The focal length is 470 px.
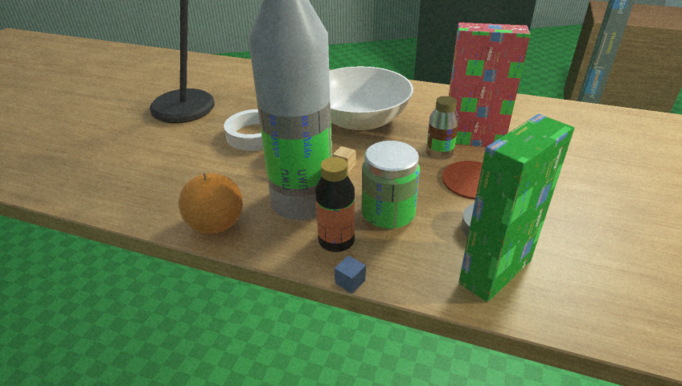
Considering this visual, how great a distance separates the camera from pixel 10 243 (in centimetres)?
194.9

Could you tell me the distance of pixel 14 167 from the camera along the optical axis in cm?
74.1

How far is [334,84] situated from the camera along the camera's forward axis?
0.878 meters

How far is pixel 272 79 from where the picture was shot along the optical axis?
512 millimetres

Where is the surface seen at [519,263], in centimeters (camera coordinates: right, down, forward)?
(20.1, 7.9, 53.2)

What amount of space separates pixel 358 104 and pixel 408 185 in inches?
13.73

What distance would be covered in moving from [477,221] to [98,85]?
851mm

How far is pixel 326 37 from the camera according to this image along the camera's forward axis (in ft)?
1.694

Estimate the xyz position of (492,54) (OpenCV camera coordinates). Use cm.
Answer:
(21.7, -19.8, 67.5)

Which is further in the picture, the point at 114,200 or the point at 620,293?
the point at 114,200

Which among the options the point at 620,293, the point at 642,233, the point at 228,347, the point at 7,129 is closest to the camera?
the point at 620,293

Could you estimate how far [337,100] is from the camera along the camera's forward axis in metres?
0.875

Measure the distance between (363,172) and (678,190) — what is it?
45.9cm

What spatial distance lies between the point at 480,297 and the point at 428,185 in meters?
0.211

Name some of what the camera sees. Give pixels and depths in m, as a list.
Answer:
- bowl [367, 96]: 0.886 m
- bottle [442, 129]: 0.707 m
- cube [350, 274]: 0.519 m

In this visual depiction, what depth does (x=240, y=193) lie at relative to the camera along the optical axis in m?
0.602

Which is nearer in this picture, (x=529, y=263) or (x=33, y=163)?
(x=529, y=263)

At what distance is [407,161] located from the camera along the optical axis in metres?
0.566
